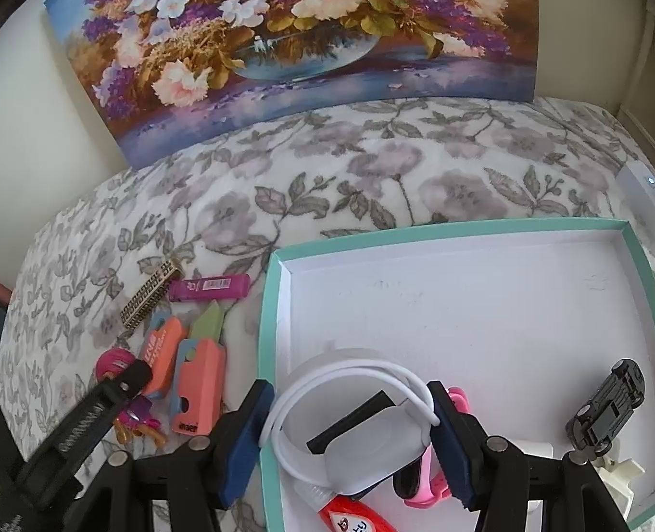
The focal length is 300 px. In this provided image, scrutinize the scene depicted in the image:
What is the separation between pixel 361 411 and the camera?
0.14 metres

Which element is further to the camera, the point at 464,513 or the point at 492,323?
the point at 492,323

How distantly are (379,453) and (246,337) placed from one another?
0.14m

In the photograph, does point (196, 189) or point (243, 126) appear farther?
point (243, 126)

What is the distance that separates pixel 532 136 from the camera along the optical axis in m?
0.25

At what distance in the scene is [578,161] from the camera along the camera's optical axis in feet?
0.73

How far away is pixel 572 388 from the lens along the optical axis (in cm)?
13.2

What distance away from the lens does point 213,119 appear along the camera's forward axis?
346 millimetres

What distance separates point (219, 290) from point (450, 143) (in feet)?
0.82

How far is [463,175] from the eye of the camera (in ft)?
0.78

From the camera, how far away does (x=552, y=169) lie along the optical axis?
8.68 inches

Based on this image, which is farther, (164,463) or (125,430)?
(125,430)

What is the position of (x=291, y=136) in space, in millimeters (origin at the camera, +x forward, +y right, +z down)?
(317, -43, -150)

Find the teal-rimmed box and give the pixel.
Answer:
[647,305]

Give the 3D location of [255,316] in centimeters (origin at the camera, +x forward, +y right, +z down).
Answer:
(21.5, -5.5, 3.7)

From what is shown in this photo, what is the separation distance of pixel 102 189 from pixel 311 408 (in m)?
0.54

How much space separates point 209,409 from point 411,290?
0.16 metres

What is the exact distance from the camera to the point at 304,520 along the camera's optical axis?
0.13m
